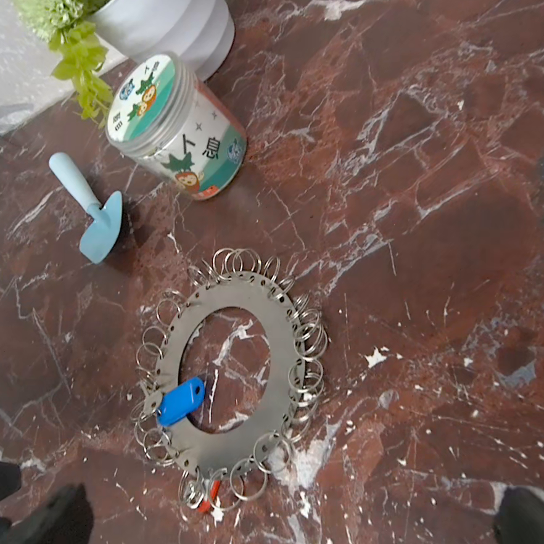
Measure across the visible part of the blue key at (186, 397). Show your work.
True size ≈ 4.4 cm
Edges: (157, 417), (204, 387)
Apparent size = √((204 - 157)² + (417 - 387)²) = 56 px
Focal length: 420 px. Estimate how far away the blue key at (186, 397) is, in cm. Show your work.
Distance = focal length · true size / apparent size = 420 · 4.4 / 56 = 33.0 cm
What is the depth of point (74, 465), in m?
0.362
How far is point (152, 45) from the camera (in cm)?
38.6
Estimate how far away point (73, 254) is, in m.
0.477
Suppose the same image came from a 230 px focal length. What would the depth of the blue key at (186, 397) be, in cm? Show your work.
Distance = focal length · true size / apparent size = 230 · 4.4 / 56 = 18.1 cm
